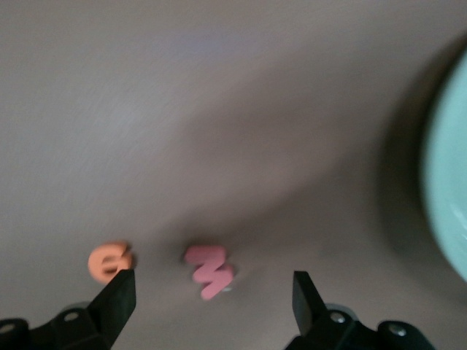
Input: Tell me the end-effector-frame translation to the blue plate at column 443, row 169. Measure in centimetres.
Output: 12.7 cm to the right, 6.4 cm up, 0.2 cm back
